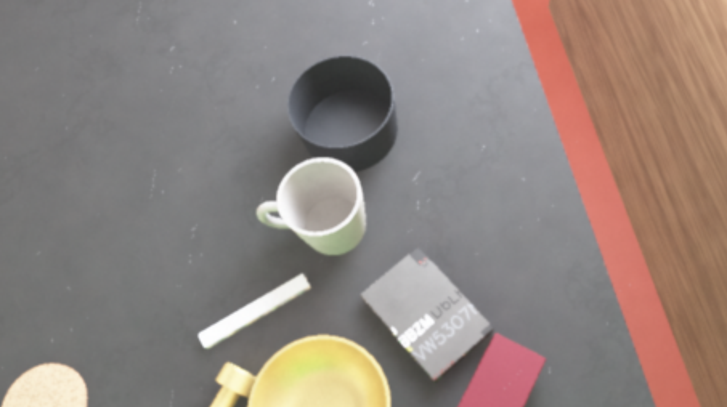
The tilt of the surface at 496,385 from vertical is 90 degrees.
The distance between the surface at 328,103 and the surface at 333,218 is 15 cm.
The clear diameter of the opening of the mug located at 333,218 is 8 cm.
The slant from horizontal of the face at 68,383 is 1 degree.
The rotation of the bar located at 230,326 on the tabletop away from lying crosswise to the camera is 29 degrees.
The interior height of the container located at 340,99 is 6 cm.
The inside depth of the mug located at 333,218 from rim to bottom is 8 cm.
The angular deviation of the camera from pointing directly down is 26 degrees.
